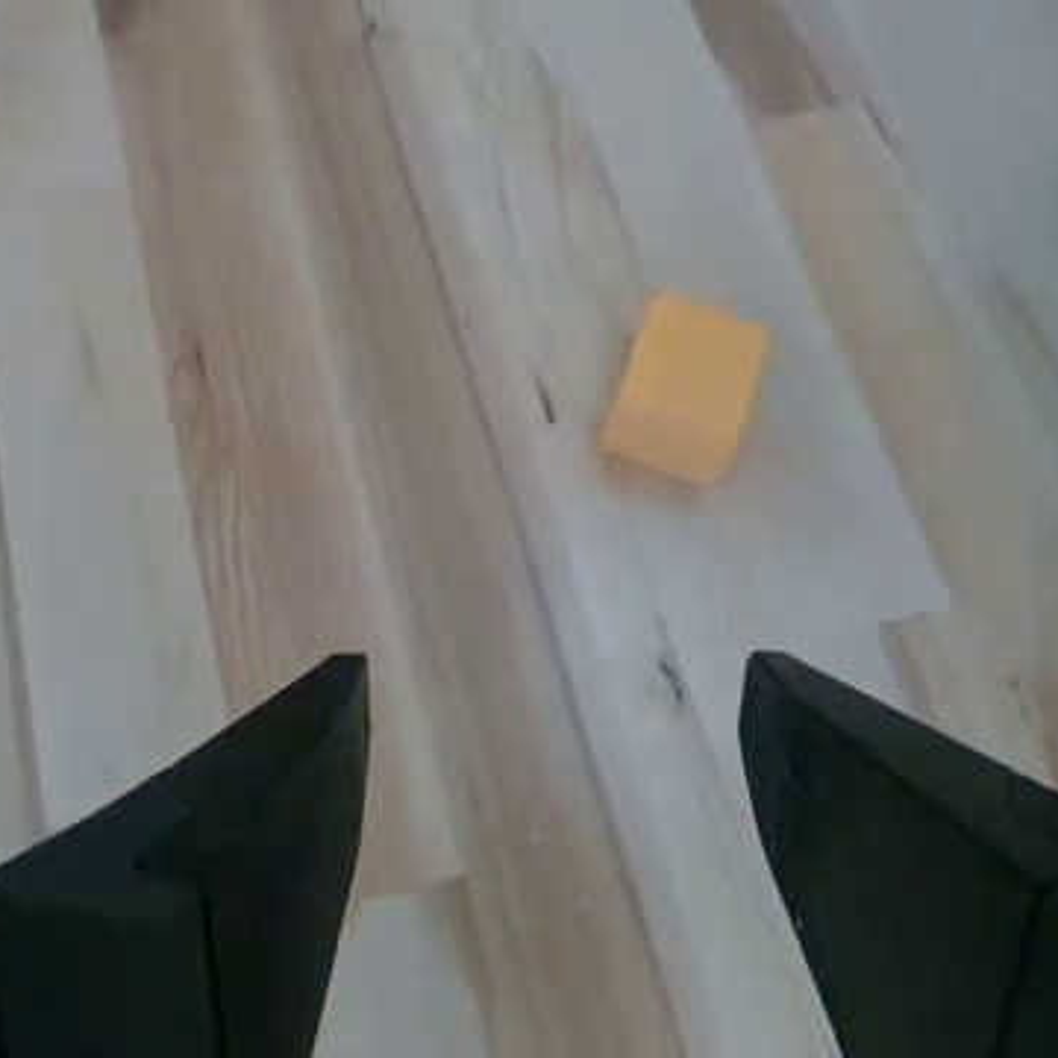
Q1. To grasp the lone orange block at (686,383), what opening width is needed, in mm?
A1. about 30 mm

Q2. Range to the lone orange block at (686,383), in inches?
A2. about 8.4 in

